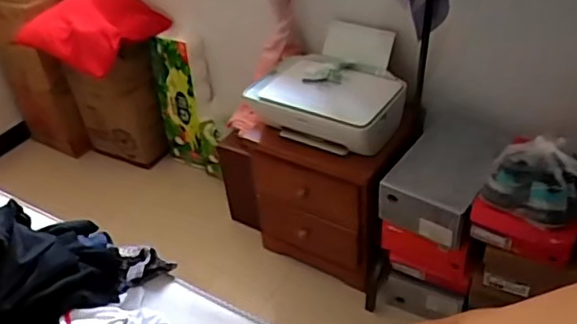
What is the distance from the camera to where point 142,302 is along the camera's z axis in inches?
47.71

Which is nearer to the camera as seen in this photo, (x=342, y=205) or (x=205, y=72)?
(x=342, y=205)

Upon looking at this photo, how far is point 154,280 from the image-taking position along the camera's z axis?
1267mm

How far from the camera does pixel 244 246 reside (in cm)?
212.3

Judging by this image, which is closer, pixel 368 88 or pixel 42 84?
pixel 368 88

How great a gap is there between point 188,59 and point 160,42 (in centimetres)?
11.4

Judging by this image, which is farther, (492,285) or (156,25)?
(156,25)

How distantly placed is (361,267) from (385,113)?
17.92 inches

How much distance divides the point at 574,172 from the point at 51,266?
1083mm

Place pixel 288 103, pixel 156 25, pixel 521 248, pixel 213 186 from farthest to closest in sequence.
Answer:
pixel 213 186
pixel 156 25
pixel 288 103
pixel 521 248

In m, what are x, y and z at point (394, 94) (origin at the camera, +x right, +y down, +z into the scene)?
(0.277, -0.175, 1.487)

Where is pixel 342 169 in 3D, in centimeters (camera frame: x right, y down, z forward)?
(14.5, 2.1, 152.4)

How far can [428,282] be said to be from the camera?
1.57m

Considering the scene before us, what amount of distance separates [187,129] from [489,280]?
1262mm

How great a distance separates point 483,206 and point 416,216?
6.79 inches

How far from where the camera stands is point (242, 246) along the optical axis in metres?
2.13

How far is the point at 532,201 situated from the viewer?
4.031 feet

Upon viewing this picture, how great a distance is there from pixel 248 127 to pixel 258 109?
17.6 centimetres

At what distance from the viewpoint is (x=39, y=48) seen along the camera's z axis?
6.737 ft

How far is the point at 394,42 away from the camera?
1521mm

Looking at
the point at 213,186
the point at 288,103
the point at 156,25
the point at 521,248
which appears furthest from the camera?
the point at 213,186

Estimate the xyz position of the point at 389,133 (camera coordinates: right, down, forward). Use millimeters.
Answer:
(273, -76, 1535)

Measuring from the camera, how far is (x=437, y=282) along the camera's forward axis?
1.55 metres
